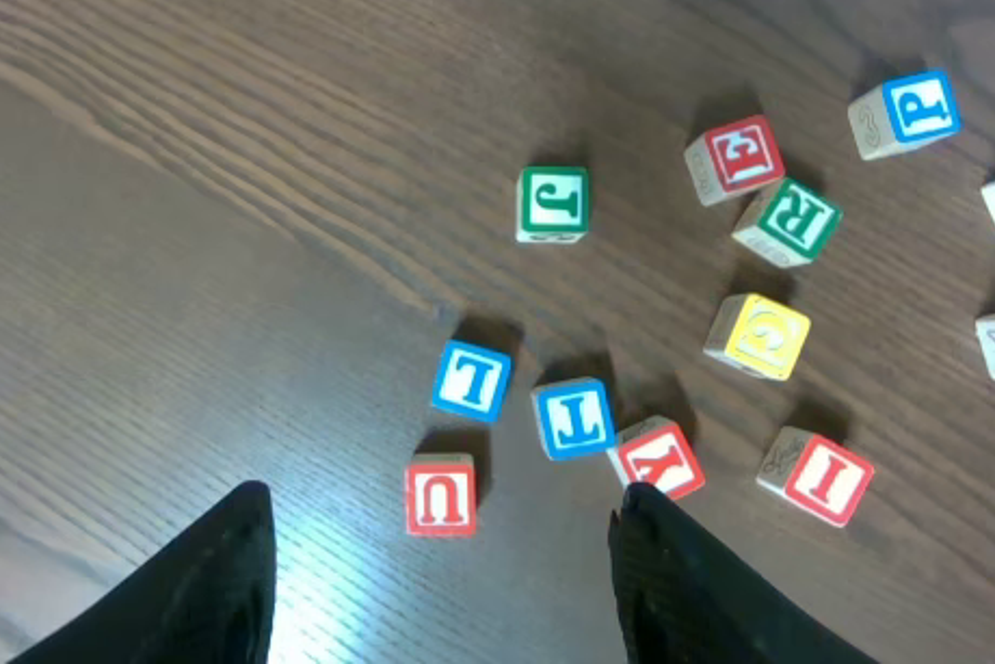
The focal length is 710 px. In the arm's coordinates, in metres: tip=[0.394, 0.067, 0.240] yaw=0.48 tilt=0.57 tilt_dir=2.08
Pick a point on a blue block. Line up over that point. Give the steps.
Blue block: at (472, 373)
Spot straight below the gripper: (441, 409)
Gap right in the picture ~ 0.013 m
Gap up in the picture ~ 0.017 m
Picture right, in the arm's axes = (cos(yaw), sin(yaw)) = (cos(0.48), sin(0.48)) = (0.887, 0.462)
Picture up, in the arm's axes = (-sin(yaw), cos(yaw)) = (-0.462, 0.887)
Move = gap right * picture right + gap up * picture up = 0.013 * (0.887, 0.462) + 0.017 * (-0.462, 0.887) = (0.004, 0.021) m
Goal = tip + move = (0.394, 0.067) + (0.004, 0.021) = (0.398, 0.088) m
Distance to move = sqrt(0.004**2 + 0.021**2) = 0.021 m
Lined up before moving (within 0.02 m)? 0.021 >= 0.02, so no
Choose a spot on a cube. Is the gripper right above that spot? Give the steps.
Cube: at (758, 338)
Spot straight below the gripper: (441, 409)
Gap right in the picture ~ 0.139 m
Gap up in the picture ~ 0.033 m
Picture right, in the arm's axes = (cos(yaw), sin(yaw)) = (cos(0.48), sin(0.48)) = (0.887, 0.462)
Picture up, in the arm's axes = (-sin(yaw), cos(yaw)) = (-0.462, 0.887)
Move = gap right * picture right + gap up * picture up = 0.139 * (0.887, 0.462) + 0.033 * (-0.462, 0.887) = (0.108, 0.093) m
Goal = tip + move = (0.394, 0.067) + (0.108, 0.093) = (0.502, 0.160) m
Distance to move = sqrt(0.108**2 + 0.093**2) = 0.143 m
Lined up (within 0.02 m)? 0.143 >= 0.02, so no
